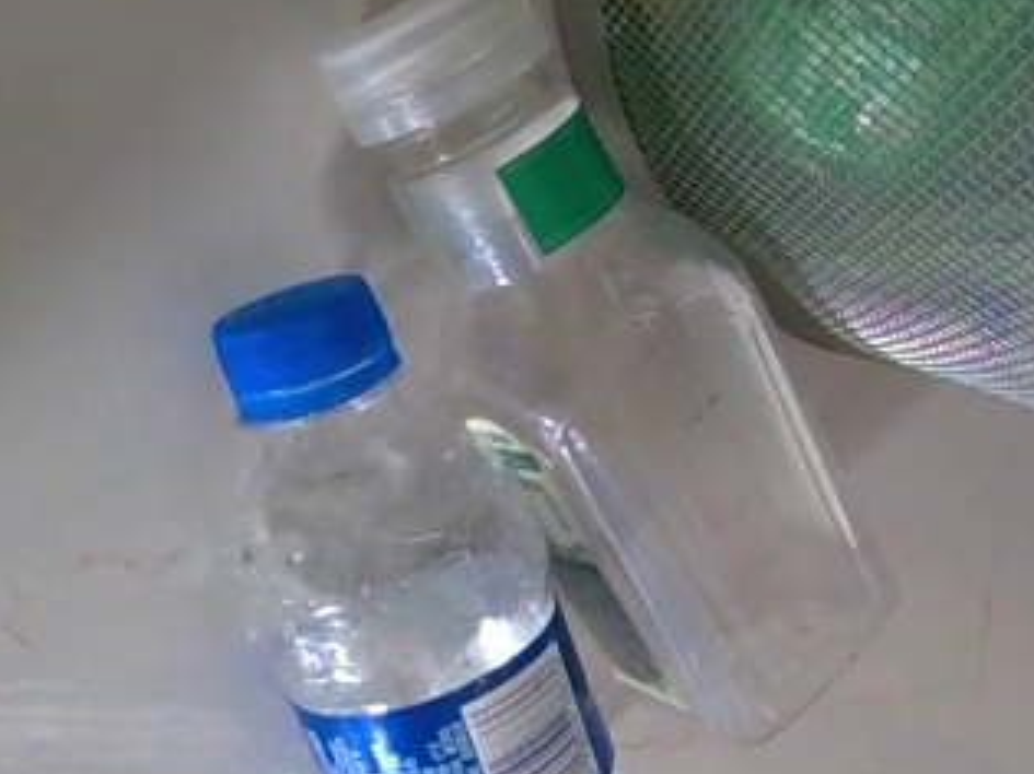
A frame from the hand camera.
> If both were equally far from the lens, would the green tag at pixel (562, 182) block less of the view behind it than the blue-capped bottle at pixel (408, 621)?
Yes
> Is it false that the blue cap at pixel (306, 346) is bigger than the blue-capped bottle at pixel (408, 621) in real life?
Yes
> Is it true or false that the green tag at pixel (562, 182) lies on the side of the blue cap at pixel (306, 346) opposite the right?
False
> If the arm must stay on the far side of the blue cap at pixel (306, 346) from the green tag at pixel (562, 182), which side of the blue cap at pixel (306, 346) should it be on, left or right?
Left
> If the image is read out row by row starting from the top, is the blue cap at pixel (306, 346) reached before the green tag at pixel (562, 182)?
No
